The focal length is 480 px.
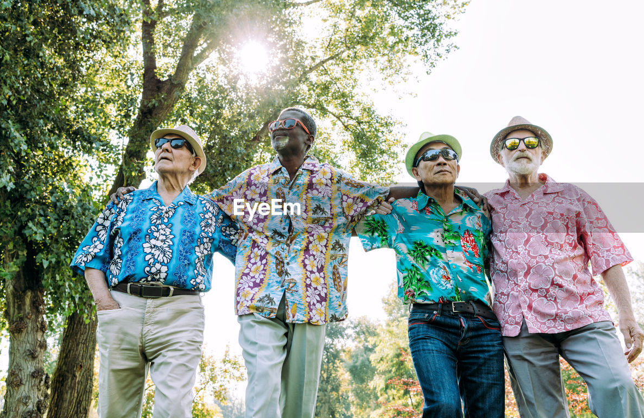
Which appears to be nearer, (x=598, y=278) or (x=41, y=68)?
(x=41, y=68)

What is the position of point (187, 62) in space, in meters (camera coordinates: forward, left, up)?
(10.57, 2.95, 3.22)

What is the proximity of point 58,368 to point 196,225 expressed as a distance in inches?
252

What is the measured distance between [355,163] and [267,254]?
11.4 metres

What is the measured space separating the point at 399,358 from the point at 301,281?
952 inches

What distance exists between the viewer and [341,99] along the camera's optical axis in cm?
1425

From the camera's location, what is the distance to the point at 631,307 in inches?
125

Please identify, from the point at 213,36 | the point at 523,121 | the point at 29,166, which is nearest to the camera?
the point at 523,121

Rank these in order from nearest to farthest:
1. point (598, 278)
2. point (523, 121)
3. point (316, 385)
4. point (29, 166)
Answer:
point (316, 385) → point (523, 121) → point (29, 166) → point (598, 278)

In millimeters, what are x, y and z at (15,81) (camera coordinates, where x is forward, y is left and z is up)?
(7291, 4651, 1928)

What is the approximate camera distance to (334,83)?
1451cm

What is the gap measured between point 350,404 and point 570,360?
3507 centimetres

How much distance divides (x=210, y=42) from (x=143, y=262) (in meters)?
8.56

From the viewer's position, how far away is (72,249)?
766 cm

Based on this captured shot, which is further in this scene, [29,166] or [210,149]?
[210,149]

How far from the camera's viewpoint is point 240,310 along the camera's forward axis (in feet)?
10.6

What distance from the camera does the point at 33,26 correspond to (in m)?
7.60

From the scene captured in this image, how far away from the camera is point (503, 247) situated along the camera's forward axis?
3465 millimetres

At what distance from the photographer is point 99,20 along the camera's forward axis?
827cm

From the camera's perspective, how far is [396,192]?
145 inches

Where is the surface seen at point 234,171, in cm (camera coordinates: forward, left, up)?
(1055, 191, 83)

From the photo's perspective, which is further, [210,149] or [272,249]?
[210,149]

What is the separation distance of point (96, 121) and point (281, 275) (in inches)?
311
